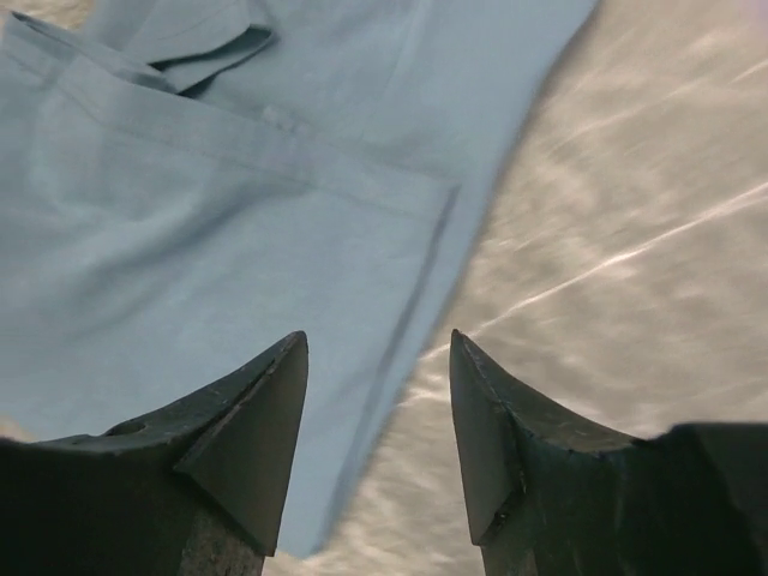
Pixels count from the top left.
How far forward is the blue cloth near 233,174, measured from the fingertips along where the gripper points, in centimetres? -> 14.6
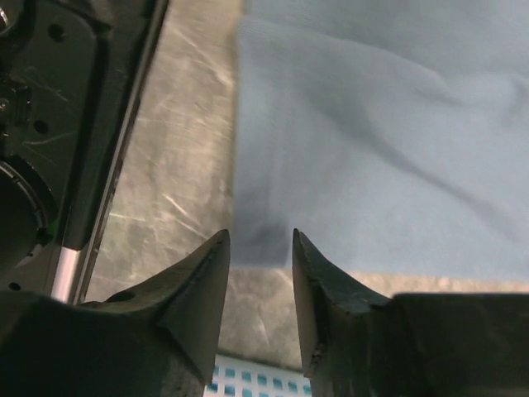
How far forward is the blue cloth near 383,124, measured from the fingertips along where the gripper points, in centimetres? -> 4.1
